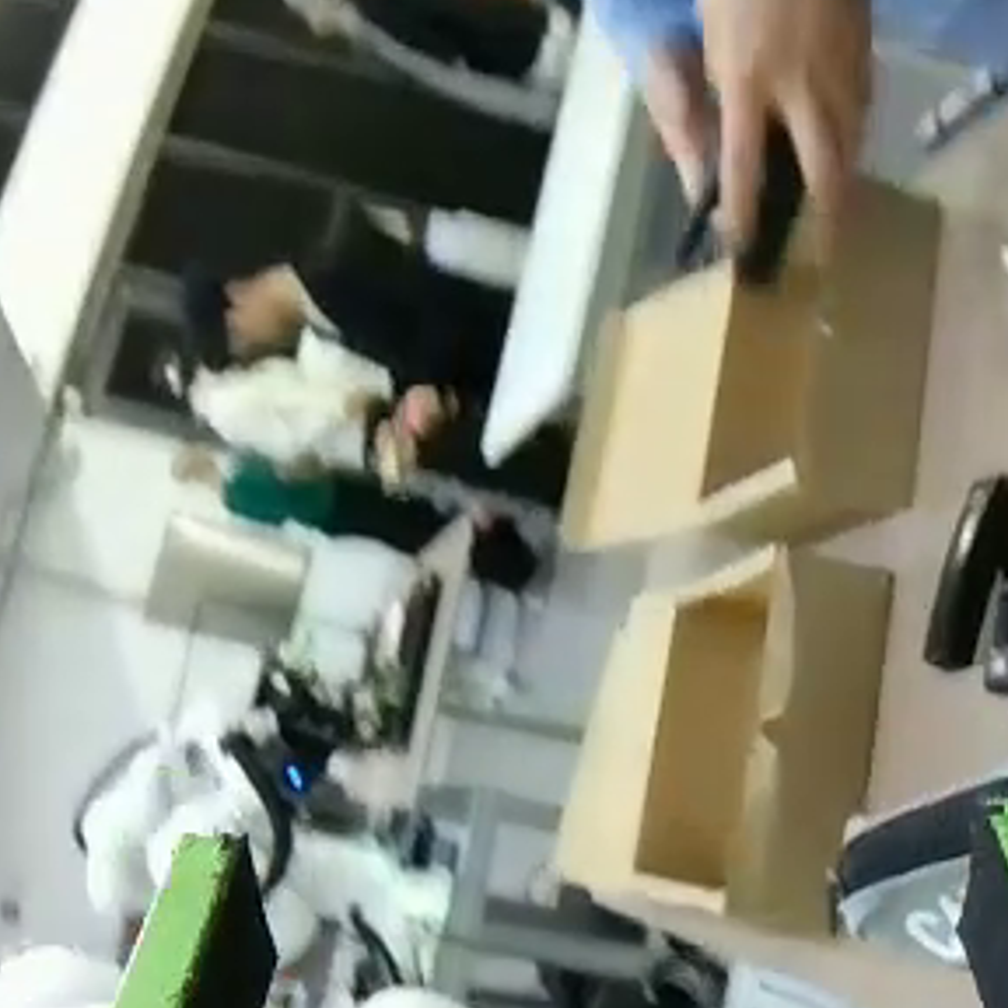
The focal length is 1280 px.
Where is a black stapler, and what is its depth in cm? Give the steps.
Position in the image: (992, 575)
Endpoints: (978, 658), (996, 477)
Size in the image = sqrt((996 - 978)^2 + (658 - 477)^2) = 182 px
Physical size ≈ 10.0 cm
Depth = focal length * physical size / size in the image = 1280 * 10.0 / 182 = 70.3 cm
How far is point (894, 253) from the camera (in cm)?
86.1
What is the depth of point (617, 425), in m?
1.120
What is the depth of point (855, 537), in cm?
89.1
